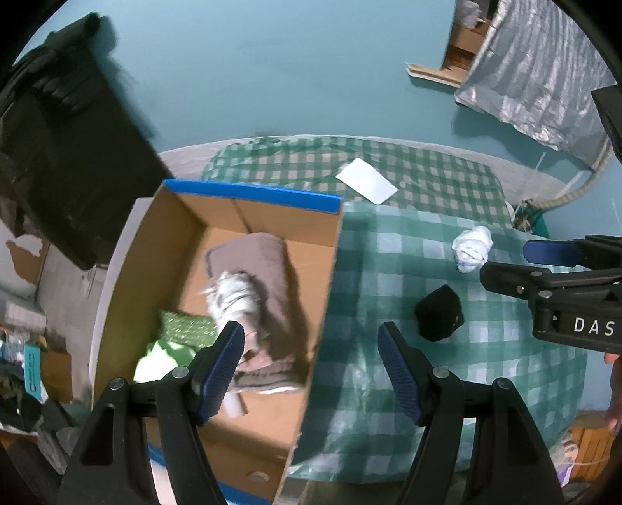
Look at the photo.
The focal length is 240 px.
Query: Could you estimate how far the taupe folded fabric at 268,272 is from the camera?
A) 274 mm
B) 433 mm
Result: A)
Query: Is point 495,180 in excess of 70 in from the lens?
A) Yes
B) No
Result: B)
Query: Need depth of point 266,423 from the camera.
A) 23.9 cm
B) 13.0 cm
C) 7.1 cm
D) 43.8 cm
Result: A)
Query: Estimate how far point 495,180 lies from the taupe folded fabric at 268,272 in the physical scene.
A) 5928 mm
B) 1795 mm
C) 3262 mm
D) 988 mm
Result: D)
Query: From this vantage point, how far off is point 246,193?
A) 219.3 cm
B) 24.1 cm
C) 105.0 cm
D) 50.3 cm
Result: B)
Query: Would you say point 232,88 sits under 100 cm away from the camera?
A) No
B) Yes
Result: B)
